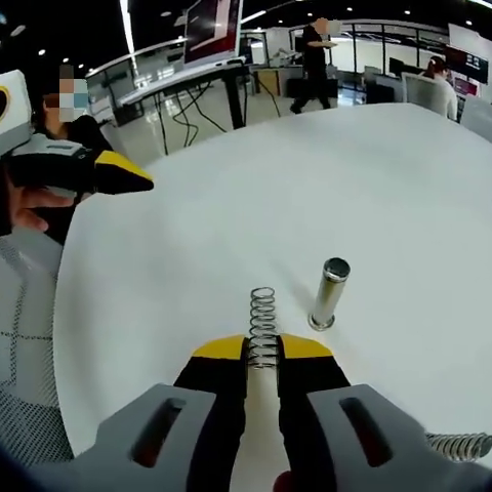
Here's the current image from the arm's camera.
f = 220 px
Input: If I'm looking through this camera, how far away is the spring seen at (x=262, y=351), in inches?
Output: 4.4 in
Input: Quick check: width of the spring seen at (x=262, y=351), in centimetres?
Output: 1.6 cm
